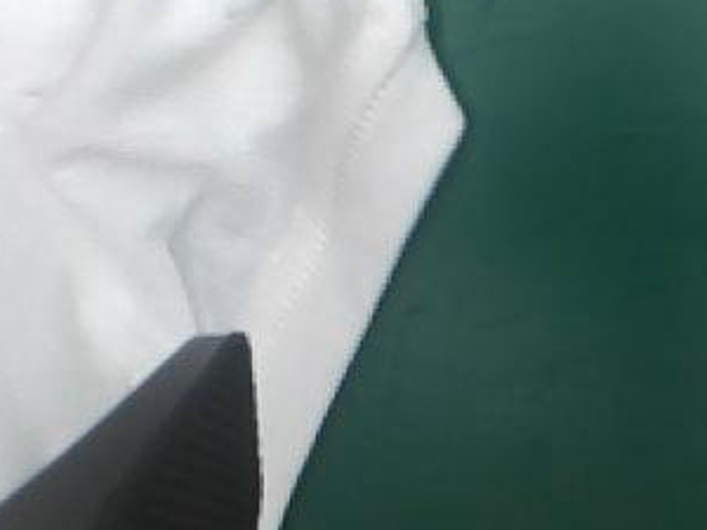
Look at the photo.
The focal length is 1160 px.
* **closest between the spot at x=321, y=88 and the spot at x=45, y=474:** The spot at x=45, y=474.
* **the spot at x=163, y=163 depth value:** 242 millimeters.
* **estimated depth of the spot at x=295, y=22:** 228 millimeters.
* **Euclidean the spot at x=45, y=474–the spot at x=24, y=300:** 169 millimeters.
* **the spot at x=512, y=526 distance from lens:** 247 millimeters.
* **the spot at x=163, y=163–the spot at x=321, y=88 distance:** 37 millimeters.
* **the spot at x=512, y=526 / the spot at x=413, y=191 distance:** 73 millimeters.
